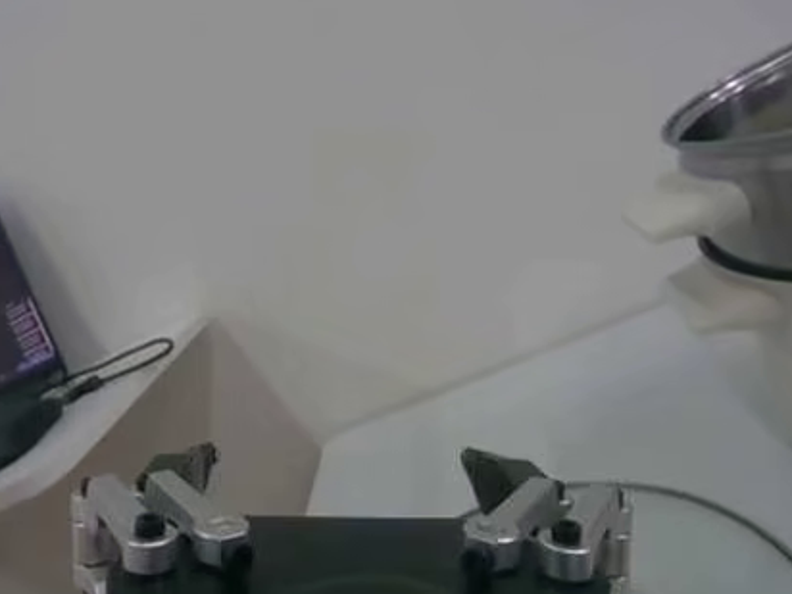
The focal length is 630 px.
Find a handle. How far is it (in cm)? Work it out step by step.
Location: (691, 204)
Endpoints: (624, 212), (745, 196)
Span in the image = sqrt((745 - 624)**2 + (212 - 196)**2) = 122 px
True span ~ 6.2 cm
Distance = focal length * true span / span in the image = 630 * 6.2 / 122 = 32.0 cm
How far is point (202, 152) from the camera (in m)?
0.686
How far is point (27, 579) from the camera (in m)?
0.885
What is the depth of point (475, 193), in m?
0.654
